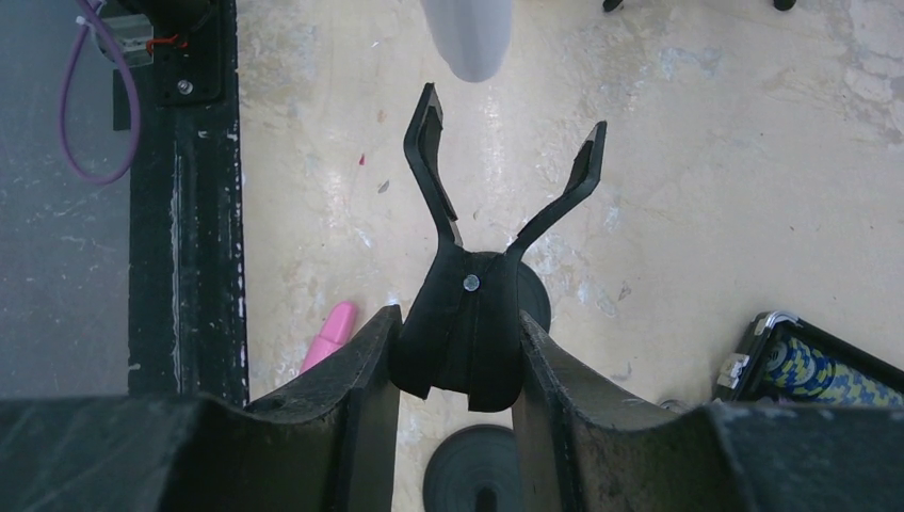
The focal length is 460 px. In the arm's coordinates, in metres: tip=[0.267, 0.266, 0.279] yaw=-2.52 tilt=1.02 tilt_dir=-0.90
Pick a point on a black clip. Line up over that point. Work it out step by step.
Black clip: pixel (456, 347)
Going straight down, the gripper lands at: (454, 344)
Gap right in the image: about 0.002 m
Gap up in the image: about -0.002 m
Image right, in the arm's axes = (cos(yaw), sin(yaw)) = (cos(-2.52), sin(-2.52)) = (-0.813, -0.582)
Image up, in the arm's axes = (-sin(yaw), cos(yaw)) = (0.582, -0.813)
Move = gap right * image right + gap up * image up = 0.002 * (-0.813, -0.582) + (-0.002) * (0.582, -0.813) = (-0.003, 0.000) m
Target = tip + move = (0.267, 0.266) + (-0.003, 0.000) = (0.264, 0.266) m
Distance to move = sqrt((-0.003)^2 + 0.000^2) = 0.003 m
Already lined up (within 0.02 m)? 0.003 < 0.02, so yes
